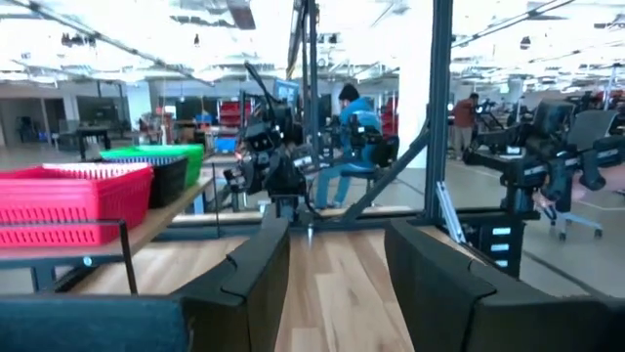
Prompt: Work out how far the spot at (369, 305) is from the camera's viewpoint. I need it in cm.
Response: Roughly 47.3cm from the viewpoint.

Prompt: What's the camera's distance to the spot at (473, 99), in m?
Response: It's about 4.554m away.

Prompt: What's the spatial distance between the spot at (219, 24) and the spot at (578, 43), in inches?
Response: 199.5in or so.

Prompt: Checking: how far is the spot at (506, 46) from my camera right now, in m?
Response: 4.547m or so.

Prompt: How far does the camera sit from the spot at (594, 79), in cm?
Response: It's roughly 448.1cm from the lens.

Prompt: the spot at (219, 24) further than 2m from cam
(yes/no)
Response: yes

